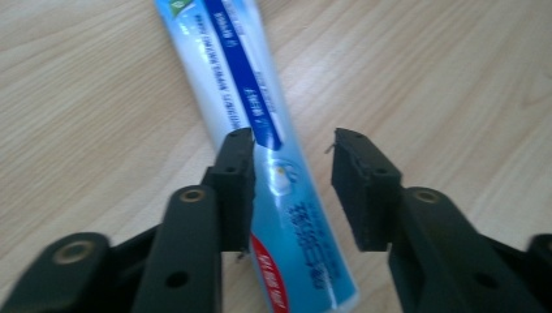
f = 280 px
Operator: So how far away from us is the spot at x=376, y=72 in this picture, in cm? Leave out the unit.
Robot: 17.1
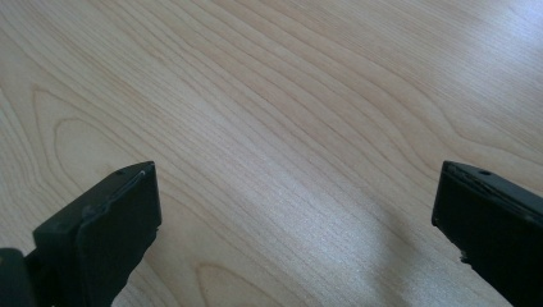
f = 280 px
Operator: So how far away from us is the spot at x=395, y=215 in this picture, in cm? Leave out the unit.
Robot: 11.3
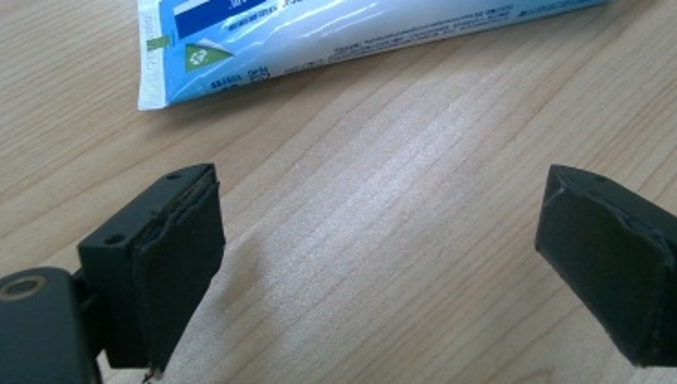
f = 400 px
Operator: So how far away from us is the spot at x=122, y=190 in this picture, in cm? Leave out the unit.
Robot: 12.9
